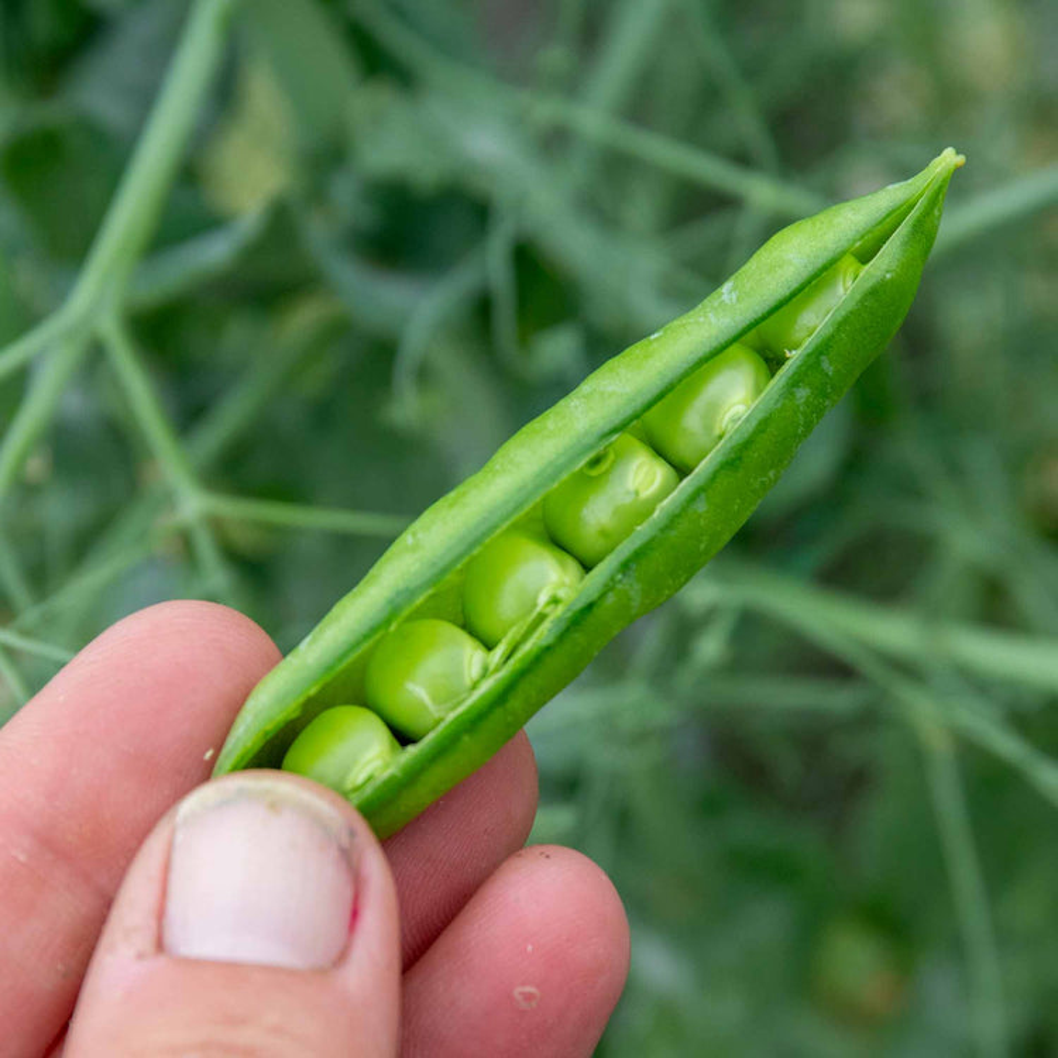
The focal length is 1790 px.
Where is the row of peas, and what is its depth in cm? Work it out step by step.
Location: (549, 552)
Opposite edges: (312, 776), (858, 264)
Size in the image = sqrt((858 - 312)^2 + (776 - 264)^2) = 749 px
True size: about 6.3 cm
Depth = focal length * true size / size in the image = 1790 * 6.3 / 749 = 15.1 cm
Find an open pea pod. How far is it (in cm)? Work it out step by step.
Location: (643, 545)
Opposite edges: (215, 770), (959, 161)
Size in the image = sqrt((959 - 215)^2 + (770 - 161)^2) = 961 px
True size: about 7.9 cm
Depth = focal length * true size / size in the image = 1790 * 7.9 / 961 = 14.7 cm
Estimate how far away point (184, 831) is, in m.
0.141
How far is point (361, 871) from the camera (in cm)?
14.2
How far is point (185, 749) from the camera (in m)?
0.161
